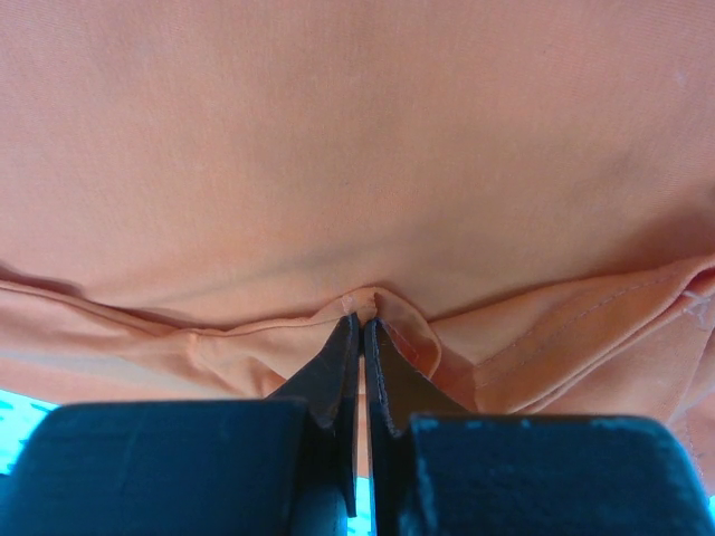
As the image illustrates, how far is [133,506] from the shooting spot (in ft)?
0.096

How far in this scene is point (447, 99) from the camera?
10.1 centimetres

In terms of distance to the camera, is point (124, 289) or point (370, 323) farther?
point (124, 289)

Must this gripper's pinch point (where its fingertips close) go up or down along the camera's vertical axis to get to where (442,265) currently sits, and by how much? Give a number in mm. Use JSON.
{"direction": "up", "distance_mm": 21}

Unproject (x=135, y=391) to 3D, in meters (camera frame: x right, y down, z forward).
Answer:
(-0.105, 0.053, 0.198)

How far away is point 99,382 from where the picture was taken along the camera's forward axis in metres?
0.198

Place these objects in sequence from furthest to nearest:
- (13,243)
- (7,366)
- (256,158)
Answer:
(7,366) → (13,243) → (256,158)

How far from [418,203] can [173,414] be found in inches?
3.79

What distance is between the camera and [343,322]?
13.7 centimetres

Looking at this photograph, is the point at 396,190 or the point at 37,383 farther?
the point at 37,383

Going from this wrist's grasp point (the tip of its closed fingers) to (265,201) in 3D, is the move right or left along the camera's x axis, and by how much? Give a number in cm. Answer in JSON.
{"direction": "left", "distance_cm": 2.8}

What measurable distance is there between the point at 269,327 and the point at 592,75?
122mm

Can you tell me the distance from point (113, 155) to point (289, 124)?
2.14 inches

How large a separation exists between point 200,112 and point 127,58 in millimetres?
20

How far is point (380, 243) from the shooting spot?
0.131 metres

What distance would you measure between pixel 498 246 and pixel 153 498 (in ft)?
0.366

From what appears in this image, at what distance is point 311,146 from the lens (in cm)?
11.4

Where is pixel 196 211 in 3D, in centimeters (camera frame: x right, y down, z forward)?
(-5.1, -1.9, 13.2)

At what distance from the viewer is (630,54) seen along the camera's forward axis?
0.090m

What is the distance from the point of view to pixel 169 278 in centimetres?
15.3

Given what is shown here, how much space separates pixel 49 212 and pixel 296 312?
86mm

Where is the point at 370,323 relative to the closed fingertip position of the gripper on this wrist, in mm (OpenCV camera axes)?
(3, -3, -14)

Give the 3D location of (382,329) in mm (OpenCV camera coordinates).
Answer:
(5, 16, 128)

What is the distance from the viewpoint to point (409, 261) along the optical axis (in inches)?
5.26

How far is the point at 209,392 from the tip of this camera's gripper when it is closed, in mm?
81

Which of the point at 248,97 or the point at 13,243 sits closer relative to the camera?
the point at 248,97

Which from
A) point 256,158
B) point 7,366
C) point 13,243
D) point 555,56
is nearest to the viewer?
point 555,56
